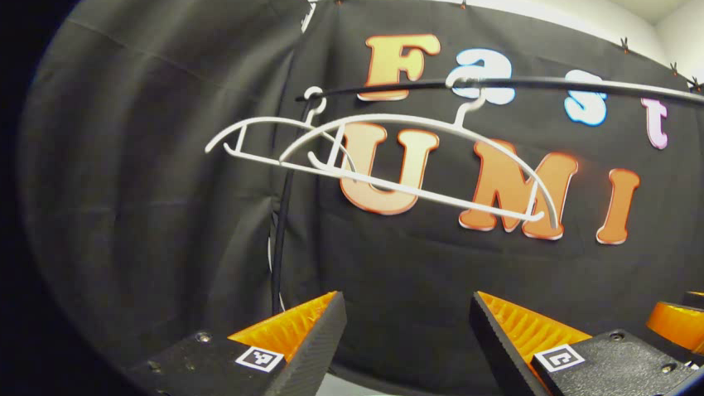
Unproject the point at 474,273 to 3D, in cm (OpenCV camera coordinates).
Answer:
(36.4, 27.8, 73.0)

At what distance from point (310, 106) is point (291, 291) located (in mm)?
839

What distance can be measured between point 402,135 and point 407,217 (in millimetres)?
290

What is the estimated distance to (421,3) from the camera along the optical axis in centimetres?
74.5

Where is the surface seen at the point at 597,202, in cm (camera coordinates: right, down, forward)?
(73.1, 4.1, 54.8)

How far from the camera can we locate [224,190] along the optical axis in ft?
2.62

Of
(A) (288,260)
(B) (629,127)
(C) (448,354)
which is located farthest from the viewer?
(A) (288,260)

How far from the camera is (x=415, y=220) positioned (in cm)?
79.8

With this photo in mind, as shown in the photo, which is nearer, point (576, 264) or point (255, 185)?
point (576, 264)

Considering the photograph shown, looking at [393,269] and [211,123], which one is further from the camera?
[393,269]

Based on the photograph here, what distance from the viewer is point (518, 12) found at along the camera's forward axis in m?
0.62

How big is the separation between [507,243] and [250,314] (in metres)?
0.99

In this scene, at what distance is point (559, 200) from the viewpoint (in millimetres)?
599

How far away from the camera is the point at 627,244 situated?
494 millimetres

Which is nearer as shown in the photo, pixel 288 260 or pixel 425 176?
pixel 425 176

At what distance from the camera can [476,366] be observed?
0.74 m

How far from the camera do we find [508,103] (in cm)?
65.3

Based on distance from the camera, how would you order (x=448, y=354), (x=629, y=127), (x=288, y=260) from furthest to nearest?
(x=288, y=260) → (x=448, y=354) → (x=629, y=127)

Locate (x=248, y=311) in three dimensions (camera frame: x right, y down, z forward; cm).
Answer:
(-44.0, 51.6, 91.9)

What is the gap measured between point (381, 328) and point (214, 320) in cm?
60.4

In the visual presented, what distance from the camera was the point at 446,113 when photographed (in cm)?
73.6

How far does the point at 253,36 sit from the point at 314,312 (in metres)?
0.95

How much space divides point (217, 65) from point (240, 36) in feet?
0.49
